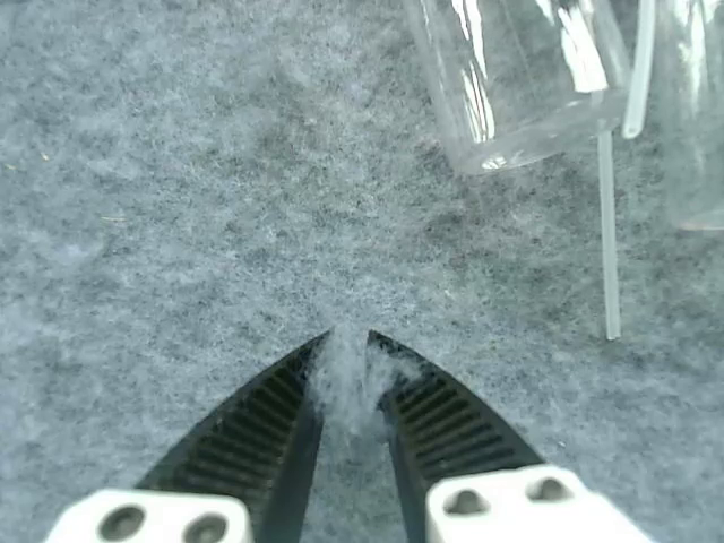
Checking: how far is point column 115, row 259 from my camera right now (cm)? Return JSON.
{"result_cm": 14.0}
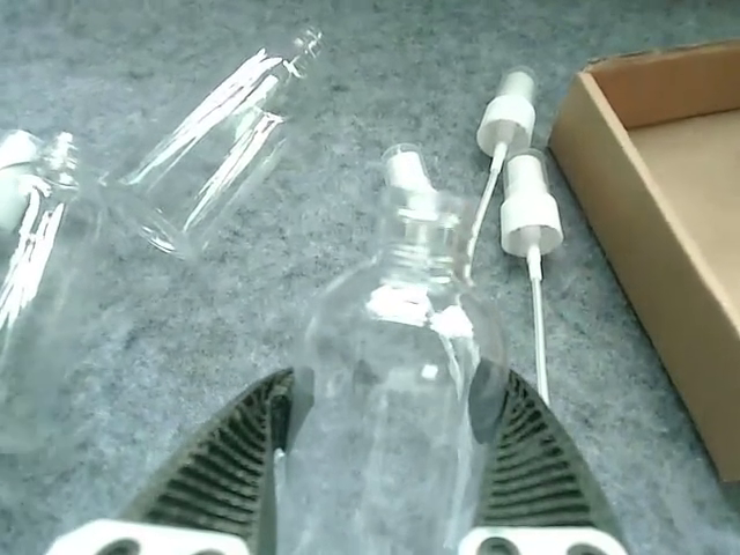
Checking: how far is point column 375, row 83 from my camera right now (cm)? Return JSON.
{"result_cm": 25.4}
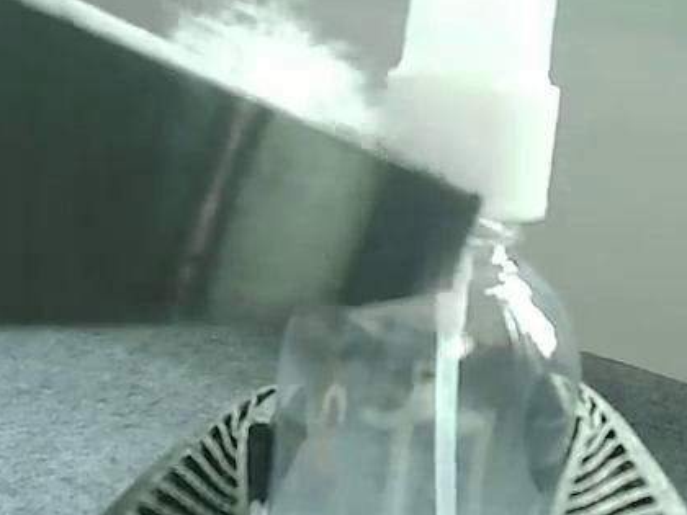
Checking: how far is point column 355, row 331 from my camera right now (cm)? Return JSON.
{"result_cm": 10.5}
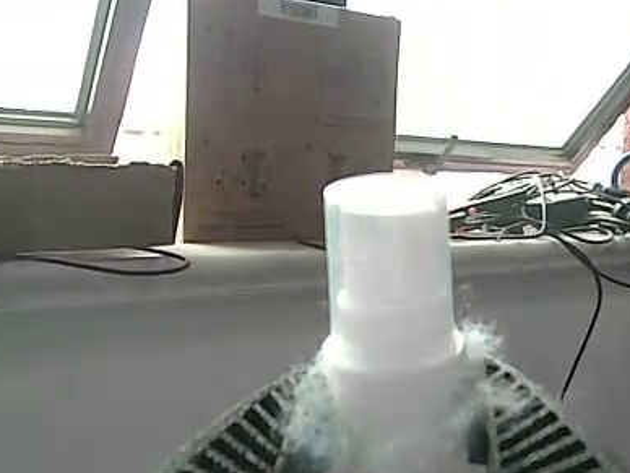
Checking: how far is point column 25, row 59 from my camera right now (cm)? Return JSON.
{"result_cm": 76.3}
